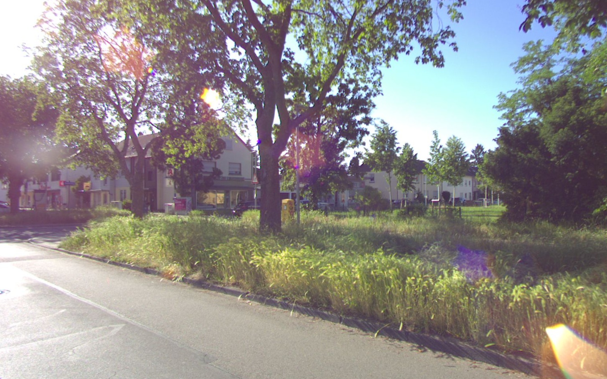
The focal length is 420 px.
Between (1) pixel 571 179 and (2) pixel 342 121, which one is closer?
(1) pixel 571 179

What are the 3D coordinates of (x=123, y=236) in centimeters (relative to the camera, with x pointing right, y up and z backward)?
(-564, -144, -1355)

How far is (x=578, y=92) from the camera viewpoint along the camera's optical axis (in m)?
14.8

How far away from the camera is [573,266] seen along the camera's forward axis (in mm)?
5753

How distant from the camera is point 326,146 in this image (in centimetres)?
2451

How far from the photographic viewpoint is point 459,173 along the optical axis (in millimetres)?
38423

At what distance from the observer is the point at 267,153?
11033 millimetres

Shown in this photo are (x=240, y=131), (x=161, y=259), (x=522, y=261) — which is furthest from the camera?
(x=240, y=131)

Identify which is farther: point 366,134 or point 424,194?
point 424,194

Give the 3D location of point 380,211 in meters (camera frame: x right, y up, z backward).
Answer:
(3.70, -1.02, -19.77)

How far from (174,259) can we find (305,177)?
1404 centimetres

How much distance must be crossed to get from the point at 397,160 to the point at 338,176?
33.2 feet

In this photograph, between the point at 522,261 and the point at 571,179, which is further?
the point at 571,179

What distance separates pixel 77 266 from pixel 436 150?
1955 cm

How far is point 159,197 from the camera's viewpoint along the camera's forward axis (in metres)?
47.7

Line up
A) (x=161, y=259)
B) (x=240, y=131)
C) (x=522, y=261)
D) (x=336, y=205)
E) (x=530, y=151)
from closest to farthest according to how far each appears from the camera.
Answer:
(x=522, y=261) < (x=161, y=259) < (x=530, y=151) < (x=240, y=131) < (x=336, y=205)

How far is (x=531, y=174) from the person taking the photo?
15.1 m

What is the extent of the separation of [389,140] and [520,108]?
944cm

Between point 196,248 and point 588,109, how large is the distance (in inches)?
549

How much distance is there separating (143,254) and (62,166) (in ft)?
97.4

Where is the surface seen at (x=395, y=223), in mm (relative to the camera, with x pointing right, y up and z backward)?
(4020, -1450, -17955)

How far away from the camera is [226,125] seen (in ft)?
56.9

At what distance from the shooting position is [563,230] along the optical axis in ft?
43.2
